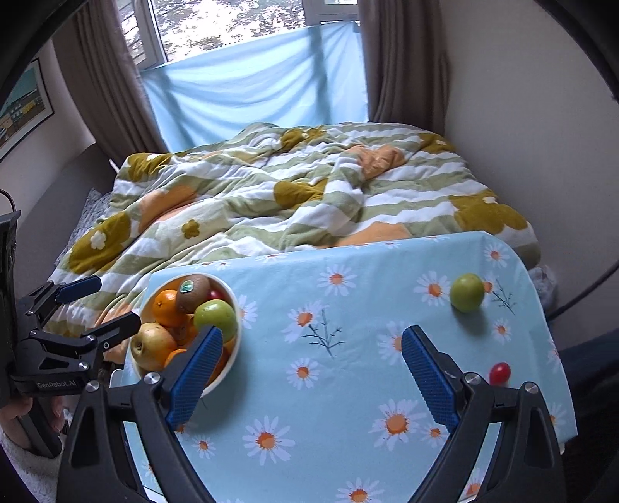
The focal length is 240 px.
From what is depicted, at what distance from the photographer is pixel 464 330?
26.8 centimetres

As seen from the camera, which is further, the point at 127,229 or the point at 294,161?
the point at 294,161

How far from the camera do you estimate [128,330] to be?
0.133 meters

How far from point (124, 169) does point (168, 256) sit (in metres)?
0.593

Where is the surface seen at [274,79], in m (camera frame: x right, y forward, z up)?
(-0.202, 1.054, 1.066)

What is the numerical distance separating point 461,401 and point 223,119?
160.1 cm

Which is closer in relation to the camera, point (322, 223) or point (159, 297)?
point (159, 297)

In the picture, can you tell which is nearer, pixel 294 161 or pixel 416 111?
pixel 294 161

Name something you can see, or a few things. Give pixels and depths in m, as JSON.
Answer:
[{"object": "small red fruit", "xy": [500, 372], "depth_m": 0.201}, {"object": "green fruit", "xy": [467, 292], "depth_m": 0.259}, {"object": "tabletop", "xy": [348, 387], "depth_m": 0.254}]

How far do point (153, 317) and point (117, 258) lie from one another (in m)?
0.597

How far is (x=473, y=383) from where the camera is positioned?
63 millimetres

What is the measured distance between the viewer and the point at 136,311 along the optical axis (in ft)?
1.864

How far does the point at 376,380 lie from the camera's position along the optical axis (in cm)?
25.3

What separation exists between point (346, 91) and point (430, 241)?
49.98 inches

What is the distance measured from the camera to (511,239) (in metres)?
0.429

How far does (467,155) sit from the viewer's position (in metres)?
0.903

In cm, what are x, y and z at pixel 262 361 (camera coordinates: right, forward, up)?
(-6.2, 28.6, -12.5)

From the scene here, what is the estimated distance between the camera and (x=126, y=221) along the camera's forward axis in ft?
2.255
